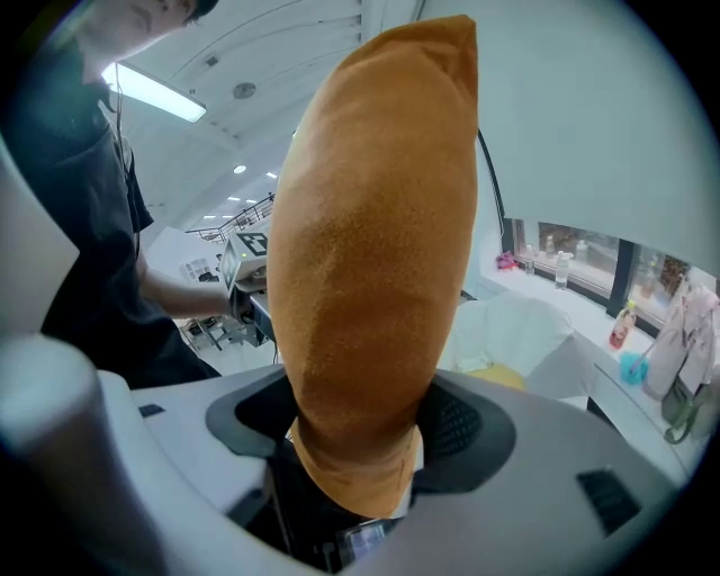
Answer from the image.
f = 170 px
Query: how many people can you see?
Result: there's one person in view.
Query: Say the depth of the spot at (x=241, y=278). Round it.
Result: ~8 inches.
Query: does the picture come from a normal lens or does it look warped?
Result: warped, like a fisheye lens
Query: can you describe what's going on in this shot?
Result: a gripper is holding up a big orange-brown item that looks like soft fabric, right in the middle of the view. someone in dark clothes stands on the left, and on the right there's a white ledge by the windows with bottles and some hanging cloth or bags. the room is mostly white with lights on the ceiling.
Query: What's the range from the camera to the fabric at pixel (x=360, y=294)? Round it.
Result: ~2 inches.
